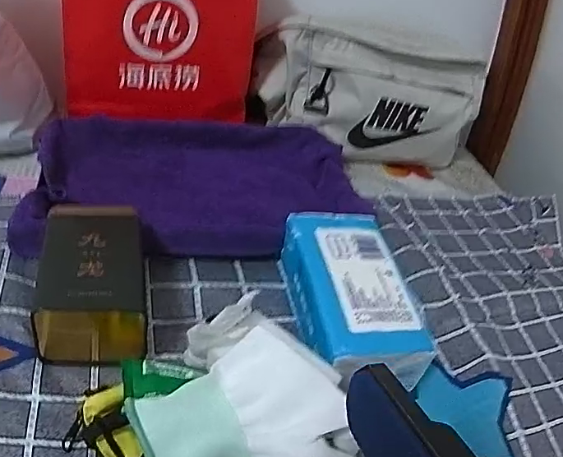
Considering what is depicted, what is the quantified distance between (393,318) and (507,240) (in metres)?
0.330

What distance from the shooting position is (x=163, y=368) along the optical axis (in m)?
0.328

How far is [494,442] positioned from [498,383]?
2.31 inches

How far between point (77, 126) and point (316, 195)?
291 millimetres

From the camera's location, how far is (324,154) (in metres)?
0.616

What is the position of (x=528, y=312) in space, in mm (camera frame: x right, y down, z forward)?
(280, 89, 508)

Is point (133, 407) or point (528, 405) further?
point (528, 405)

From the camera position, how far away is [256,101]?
667 mm

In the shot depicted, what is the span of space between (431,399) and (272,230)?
0.208 m

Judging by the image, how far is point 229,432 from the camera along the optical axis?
0.911ft

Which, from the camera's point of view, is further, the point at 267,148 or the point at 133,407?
the point at 267,148

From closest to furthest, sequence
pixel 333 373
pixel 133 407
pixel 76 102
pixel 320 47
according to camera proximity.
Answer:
pixel 133 407 < pixel 333 373 < pixel 76 102 < pixel 320 47

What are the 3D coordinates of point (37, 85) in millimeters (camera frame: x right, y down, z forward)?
(-281, -173, 529)

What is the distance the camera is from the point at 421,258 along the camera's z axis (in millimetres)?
526

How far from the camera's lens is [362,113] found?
644 mm

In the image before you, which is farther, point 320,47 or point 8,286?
point 320,47

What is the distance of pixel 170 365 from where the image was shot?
333 mm

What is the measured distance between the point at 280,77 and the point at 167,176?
209 mm

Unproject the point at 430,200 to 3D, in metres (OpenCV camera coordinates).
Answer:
(0.201, -0.036, 0.654)

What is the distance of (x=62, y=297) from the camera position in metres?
0.312

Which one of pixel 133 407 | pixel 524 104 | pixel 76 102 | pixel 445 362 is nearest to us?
pixel 133 407

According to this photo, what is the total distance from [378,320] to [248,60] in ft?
1.191

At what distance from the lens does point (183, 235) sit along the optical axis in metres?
0.442
